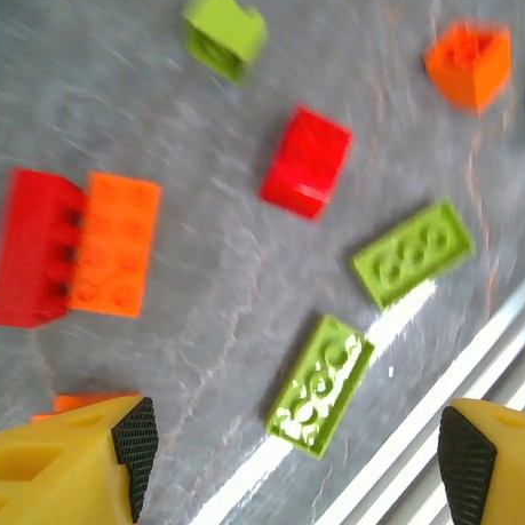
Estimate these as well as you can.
**With scissors working down from the picture's top, which of the lime green lego at x=313, y=399 or the green brick at x=426, y=245 do they reach first?**
the green brick

**Which edge of the photo, right or left, is the long orange brick at x=112, y=256 nearer to?**
left

**To keep the green brick at x=426, y=245 from colliding with the lime green lego at x=313, y=399, which sideways direction in the image should it not be moved, right or left?**
left

**To guide a person at the camera from the long orange brick at x=112, y=256 to the lime green lego at x=313, y=399, do I say go right or left?**
right

